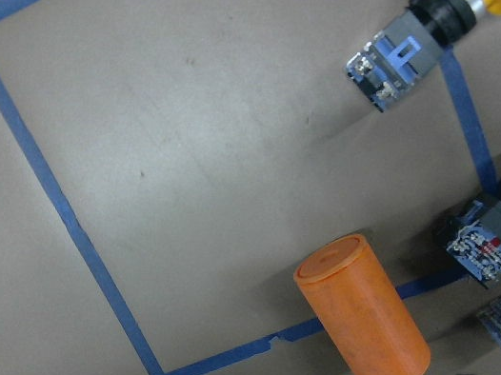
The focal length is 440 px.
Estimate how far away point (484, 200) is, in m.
0.243
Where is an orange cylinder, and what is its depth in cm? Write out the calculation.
Pixel: (347, 286)
Edges: (331, 337), (399, 297)
Apparent span = √((399 - 331)² + (337 - 297)²) = 79 px
Real span ≈ 4.3 cm
Distance from the camera = focal length × real span / apparent span = 440 × 4.3 / 79 = 23.9 cm
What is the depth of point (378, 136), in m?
0.252
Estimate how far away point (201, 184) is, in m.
0.261
